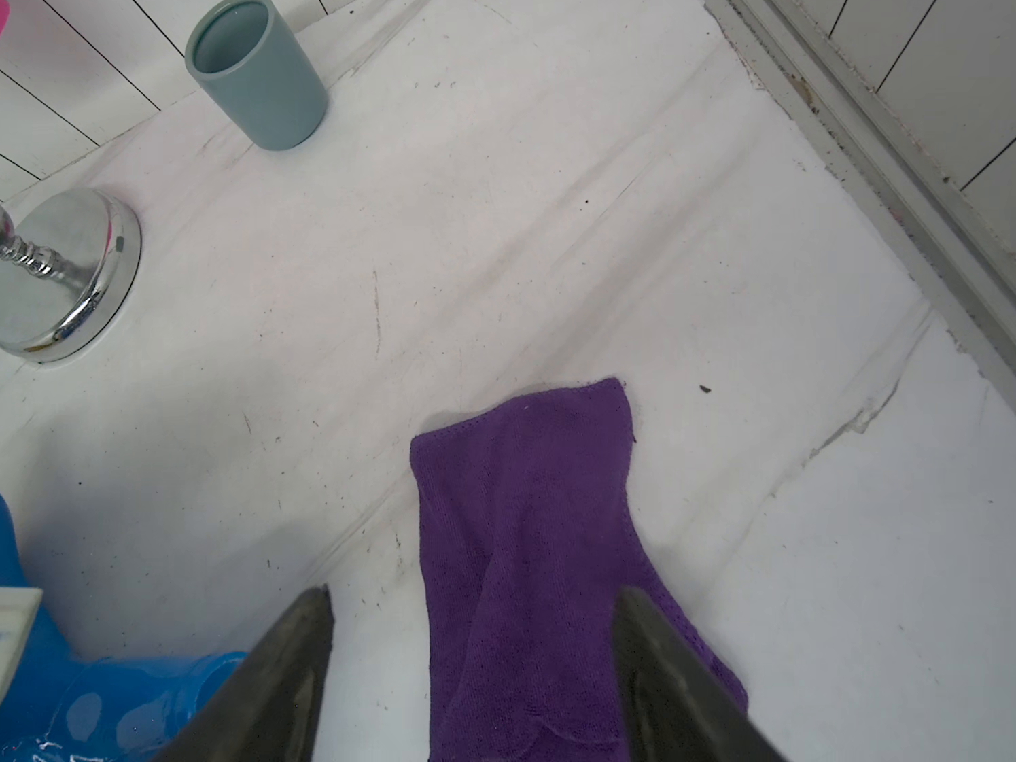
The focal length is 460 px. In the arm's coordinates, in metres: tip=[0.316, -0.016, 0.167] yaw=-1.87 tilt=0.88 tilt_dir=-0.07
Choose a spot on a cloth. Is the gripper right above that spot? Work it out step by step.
Cloth: pixel (529, 547)
Where the gripper would land: (550, 581)
Offset right in the image: about -0.009 m
Offset up in the image: about 0.014 m
Image right, in the arm's axes = (cos(yaw), sin(yaw)) = (cos(-1.87), sin(-1.87)) = (-0.295, -0.956)
Image up, in the arm's axes = (-sin(yaw), cos(yaw)) = (0.956, -0.295)
Move = offset right * image right + offset up * image up = -0.009 * (-0.295, -0.956) + 0.014 * (0.956, -0.295) = (0.016, 0.004) m
Goal = tip + move = (0.316, -0.016) + (0.016, 0.004) = (0.332, -0.012) m
Distance to move = sqrt(0.016^2 + 0.004^2) = 0.016 m
Lined up (within 0.02 m)? 0.016 < 0.02, so yes
